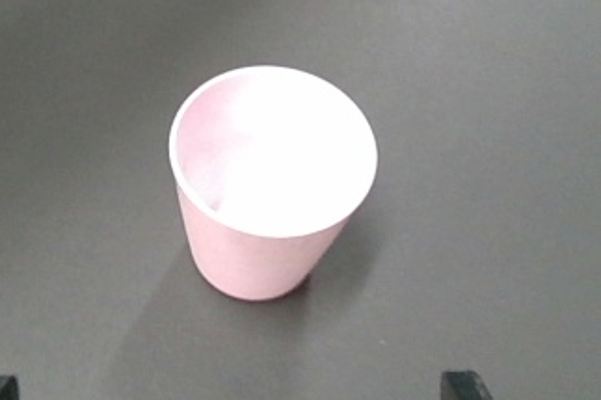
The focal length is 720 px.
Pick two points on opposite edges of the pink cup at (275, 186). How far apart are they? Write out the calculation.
True span ≈ 7.2 cm
Edges: (175, 115), (338, 232)
Span in the image = √((338 − 175)² + (232 − 115)²) = 201 px
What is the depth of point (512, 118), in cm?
39.6
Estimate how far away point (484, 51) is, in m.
0.423
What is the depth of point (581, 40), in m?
0.438
